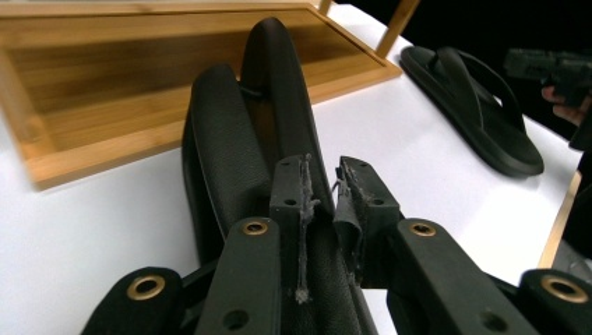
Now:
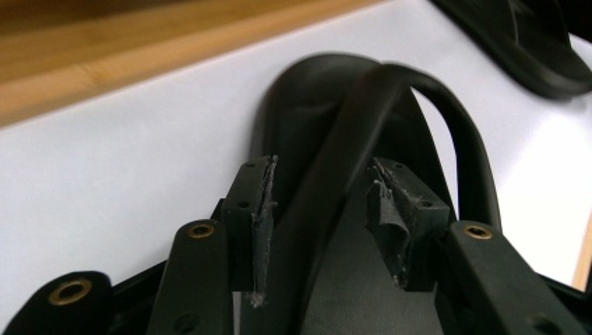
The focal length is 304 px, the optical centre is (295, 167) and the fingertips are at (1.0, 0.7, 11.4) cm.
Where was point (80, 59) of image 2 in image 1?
[145, 125]
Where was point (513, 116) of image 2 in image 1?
[476, 189]
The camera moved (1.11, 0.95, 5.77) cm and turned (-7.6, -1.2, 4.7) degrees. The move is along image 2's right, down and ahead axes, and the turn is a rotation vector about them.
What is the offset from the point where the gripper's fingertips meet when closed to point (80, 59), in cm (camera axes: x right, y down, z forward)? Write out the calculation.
Same point in image 1: (145, 125)
Lens distortion: small
Corrected for the turn = (145, 125) rotated by (7.6, 1.2, -4.7) degrees = (145, 96)
Shift in x = 145 - 80 = 65 px
Pixels from centre = 145 - 295 = -150 px
Depth = (focal length * move right - pixels from centre * move ahead) / shift = (304 * 1.11 - (-150) * 5.77) / 65 = (337.44 - (-865.5)) / 65 = 1202.94 / 65 = 18.5 cm
Right of the camera ~ -13.3 cm
Down from the camera ~ -6.7 cm
Offset = (right, down, depth) - fingertips = (-13.3, -6.7, 18.5) - (1.0, 0.7, 11.4) = (-14.3, -7.4, 7.1) cm
Is that point where the fingertips would close? no
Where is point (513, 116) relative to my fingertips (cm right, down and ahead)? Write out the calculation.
Same point in image 1: (476, 189)
Lens distortion: small
Corrected for the turn = (476, 189) rotated by (7.6, 1.2, -4.7) degrees = (485, 133)
Shift in x = 485 - 513 = -28 px
Pixels from centre = 485 - 295 = 190 px
Depth = (focal length * move right - pixels from centre * move ahead) / shift = (304 * 1.11 - 190 * 5.77) / (-28) = (337.44 - 1096.3) / (-28) = -758.86 / (-28) = 27.1 cm
Right of the camera = (x - centre x) * depth / focal length = (513 - 295) * 27.1 / 304 = 19.4 cm
Down from the camera = (y - centre y) * depth / focal length = (116 - 167) * 27.1 / 304 = -4.5 cm
Offset = (right, down, depth) - fingertips = (19.4, -4.5, 27.1) - (1.0, 0.7, 11.4) = (18.4, -5.2, 15.7) cm
Is that point where the fingertips would close? no
